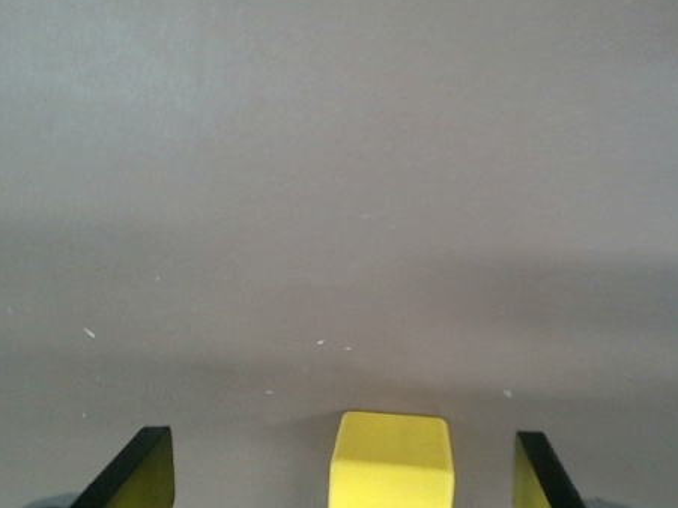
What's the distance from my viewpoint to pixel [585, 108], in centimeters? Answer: Around 24.7 cm.
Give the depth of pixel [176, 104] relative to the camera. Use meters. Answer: Around 0.266 m.
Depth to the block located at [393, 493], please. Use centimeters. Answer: Around 22.6 cm.
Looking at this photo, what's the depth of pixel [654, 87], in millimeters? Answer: Around 242 mm.
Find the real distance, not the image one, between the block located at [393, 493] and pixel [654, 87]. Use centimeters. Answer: Around 20.4 cm.
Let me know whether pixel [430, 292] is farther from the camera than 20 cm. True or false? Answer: True.
